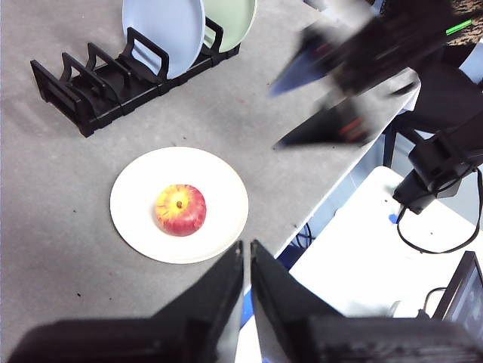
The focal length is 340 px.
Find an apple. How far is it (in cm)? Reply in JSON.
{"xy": [179, 208], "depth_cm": 47.2}
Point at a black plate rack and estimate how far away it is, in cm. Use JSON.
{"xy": [108, 91], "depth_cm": 57.5}
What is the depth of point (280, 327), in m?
0.075
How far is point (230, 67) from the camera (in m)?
0.741
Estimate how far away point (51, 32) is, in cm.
69.5
